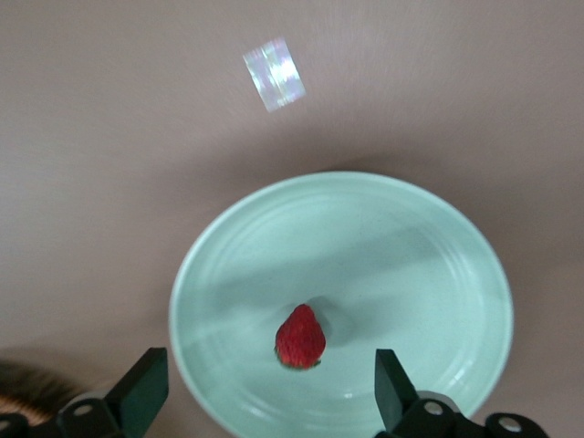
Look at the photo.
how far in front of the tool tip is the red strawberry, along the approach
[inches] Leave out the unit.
1.5

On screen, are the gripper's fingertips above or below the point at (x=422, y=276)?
Below.

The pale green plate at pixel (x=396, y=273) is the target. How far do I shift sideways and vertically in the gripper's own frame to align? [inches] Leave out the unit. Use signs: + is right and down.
2.8, -1.1

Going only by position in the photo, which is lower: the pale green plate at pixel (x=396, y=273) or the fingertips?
The fingertips.

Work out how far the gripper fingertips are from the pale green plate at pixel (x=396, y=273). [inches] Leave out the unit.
3.6

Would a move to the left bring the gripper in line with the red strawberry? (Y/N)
N.

